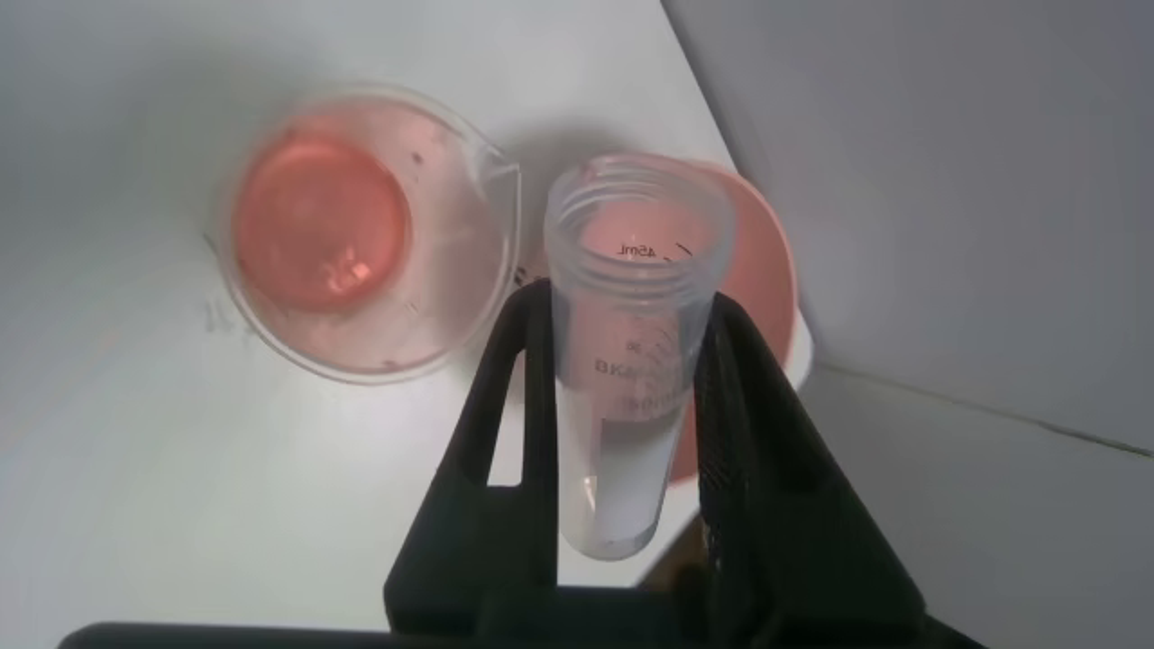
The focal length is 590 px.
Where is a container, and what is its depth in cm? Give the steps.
Pixel: (352, 228)
Opposite edges: (299, 365), (444, 107)
Size in the image = sqrt((444 - 299)^2 + (365 - 107)^2) = 296 px
Physical size: about 12.9 cm
Depth = focal length * physical size / size in the image = 590 * 12.9 / 296 = 25.7 cm
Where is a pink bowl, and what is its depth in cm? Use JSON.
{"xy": [767, 271], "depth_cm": 30.0}
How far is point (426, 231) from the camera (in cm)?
26.6
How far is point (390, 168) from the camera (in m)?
0.252
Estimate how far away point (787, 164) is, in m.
0.333
